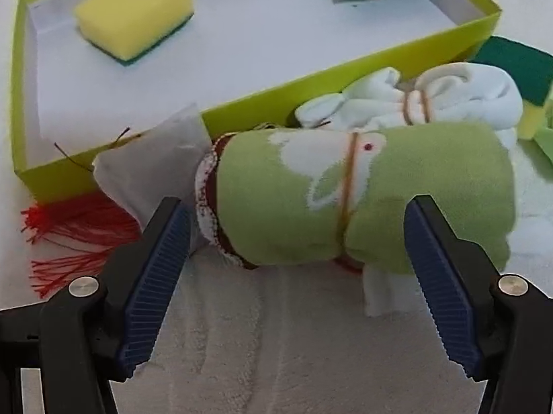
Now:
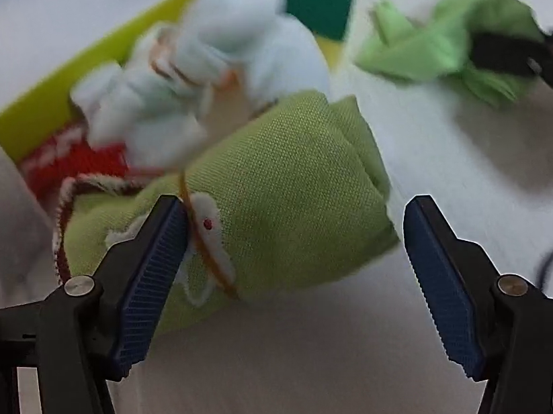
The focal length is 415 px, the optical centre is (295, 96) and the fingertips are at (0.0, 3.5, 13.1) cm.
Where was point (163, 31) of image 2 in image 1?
[393, 77]
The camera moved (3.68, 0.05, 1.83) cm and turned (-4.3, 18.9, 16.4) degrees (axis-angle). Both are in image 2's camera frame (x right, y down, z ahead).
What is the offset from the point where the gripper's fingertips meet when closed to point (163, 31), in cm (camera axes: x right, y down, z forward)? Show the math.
Match in image 1: (393, 77)
Lens distortion: too large to triangulate
Estimated depth ≈ 17.7 cm
Right of the camera ≈ -5.9 cm
Down from the camera ≈ -2.9 cm
From the fingertips = (right, down, depth) - fingertips = (-5.9, -2.9, 17.7) - (0.0, 3.5, 13.1) = (-5.9, -6.4, 4.6) cm
Would closing now pinch that exact spot? no
